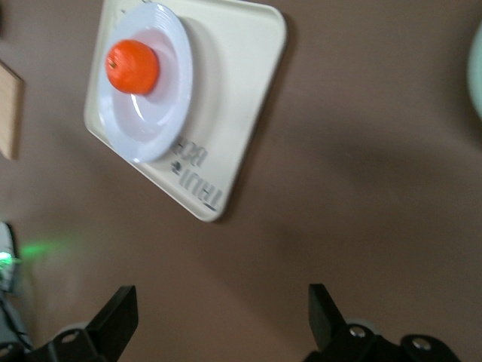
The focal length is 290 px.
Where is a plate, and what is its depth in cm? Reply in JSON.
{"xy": [154, 113], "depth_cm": 44.9}
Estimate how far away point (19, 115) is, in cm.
81.7
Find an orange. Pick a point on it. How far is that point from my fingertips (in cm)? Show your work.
Where the fingertips would meet: pixel (223, 288), depth ≈ 16.4 cm
Orange: pixel (132, 66), depth ≈ 40.0 cm
Ahead = object depth - fingertip depth = 40.0 - 16.4 = 23.6 cm
Right of the fingertips ≈ -14.1 cm
Down from the fingertips ≈ -21.9 cm
Total distance = sqrt(ahead^2 + right^2 + down^2) = sqrt(23.6^2 + (-14.1)^2 + (-21.9)^2) = 35.1 cm
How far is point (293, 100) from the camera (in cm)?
31.3
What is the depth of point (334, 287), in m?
0.295
